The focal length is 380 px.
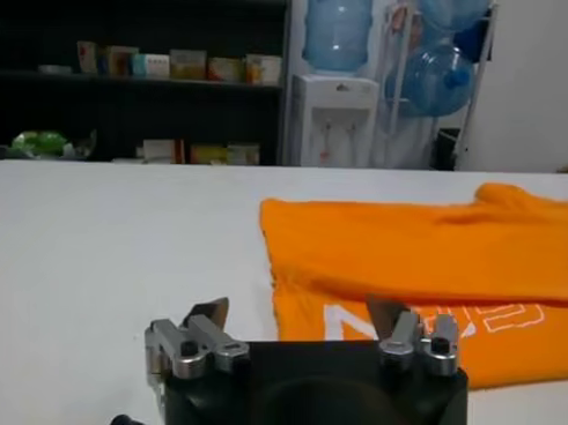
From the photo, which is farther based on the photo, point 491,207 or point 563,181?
point 563,181

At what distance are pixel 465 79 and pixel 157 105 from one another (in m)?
1.29

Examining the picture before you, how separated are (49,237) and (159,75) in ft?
4.52

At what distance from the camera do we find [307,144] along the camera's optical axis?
5.039 feet

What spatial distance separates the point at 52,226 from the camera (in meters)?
0.42

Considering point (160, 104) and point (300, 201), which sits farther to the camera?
point (160, 104)

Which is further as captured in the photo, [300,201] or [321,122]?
[321,122]

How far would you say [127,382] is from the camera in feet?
0.77

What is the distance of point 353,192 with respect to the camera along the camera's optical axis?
571mm

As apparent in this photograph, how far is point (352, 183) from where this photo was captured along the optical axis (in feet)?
2.00

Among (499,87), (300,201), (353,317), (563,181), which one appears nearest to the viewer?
(353,317)

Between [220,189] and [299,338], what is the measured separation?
0.32 m

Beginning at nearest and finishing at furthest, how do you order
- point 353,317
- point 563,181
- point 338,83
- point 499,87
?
point 353,317 → point 563,181 → point 338,83 → point 499,87

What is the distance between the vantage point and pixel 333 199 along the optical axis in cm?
54.1

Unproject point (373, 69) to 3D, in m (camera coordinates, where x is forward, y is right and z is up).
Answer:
(1.796, 0.420, 0.674)

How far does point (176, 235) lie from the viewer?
41.6cm

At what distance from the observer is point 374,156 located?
1.99 meters

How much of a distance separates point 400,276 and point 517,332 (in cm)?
10.2

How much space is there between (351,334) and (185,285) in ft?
0.48

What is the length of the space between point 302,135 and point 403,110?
0.51 metres

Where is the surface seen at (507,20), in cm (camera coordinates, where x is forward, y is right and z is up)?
(177.3, 104.8, 90.3)

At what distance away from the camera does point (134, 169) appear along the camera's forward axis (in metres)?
0.61

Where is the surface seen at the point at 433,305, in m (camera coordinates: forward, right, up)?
(0.322, 0.127, -0.079)
